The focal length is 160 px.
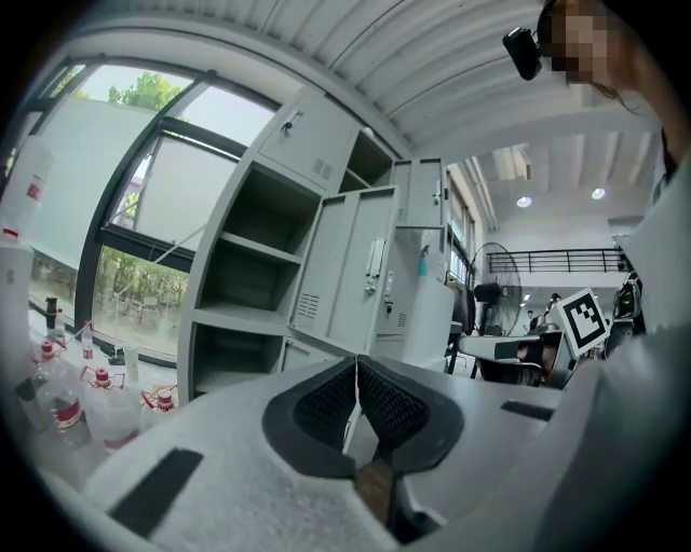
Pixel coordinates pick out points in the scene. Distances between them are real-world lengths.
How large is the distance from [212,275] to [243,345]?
0.364m

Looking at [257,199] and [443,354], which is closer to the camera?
[257,199]

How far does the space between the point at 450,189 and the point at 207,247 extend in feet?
15.858

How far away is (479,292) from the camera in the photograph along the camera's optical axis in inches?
42.40

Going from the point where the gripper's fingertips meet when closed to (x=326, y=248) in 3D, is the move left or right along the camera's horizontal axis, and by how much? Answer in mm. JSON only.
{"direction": "left", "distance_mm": 78}

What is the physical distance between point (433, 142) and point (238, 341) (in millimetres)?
2365

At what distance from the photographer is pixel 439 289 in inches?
36.59

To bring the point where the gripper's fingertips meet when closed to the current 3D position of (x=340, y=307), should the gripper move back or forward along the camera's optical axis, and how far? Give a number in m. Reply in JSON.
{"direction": "forward", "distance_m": 0.272}

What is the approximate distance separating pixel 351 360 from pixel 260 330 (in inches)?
14.88

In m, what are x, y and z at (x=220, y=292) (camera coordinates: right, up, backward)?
(-0.594, -0.074, -0.623)

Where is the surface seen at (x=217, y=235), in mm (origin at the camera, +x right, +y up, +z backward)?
(-334, 102, -333)

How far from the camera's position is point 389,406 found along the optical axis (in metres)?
0.072

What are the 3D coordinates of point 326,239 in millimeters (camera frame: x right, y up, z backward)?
(-72, 105, -457)

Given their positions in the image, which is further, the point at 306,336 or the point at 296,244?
the point at 296,244

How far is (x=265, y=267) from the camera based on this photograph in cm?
74.9

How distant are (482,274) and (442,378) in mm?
6221

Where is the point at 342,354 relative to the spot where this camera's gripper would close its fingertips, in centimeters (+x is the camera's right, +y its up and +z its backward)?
(-2.9, -12.8, -24.9)

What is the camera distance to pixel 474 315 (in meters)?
2.247

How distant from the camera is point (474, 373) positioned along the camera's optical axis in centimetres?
98.7

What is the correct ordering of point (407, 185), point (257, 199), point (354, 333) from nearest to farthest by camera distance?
1. point (354, 333)
2. point (257, 199)
3. point (407, 185)

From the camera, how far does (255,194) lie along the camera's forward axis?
55.0cm

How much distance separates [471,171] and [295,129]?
16.916 ft

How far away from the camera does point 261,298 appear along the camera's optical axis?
29.12 inches

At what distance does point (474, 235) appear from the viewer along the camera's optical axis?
16.137 feet

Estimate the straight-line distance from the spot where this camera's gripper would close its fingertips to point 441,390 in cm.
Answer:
6.1

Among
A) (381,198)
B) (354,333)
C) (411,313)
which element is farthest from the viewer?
(411,313)

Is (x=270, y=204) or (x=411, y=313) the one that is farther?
(x=411, y=313)
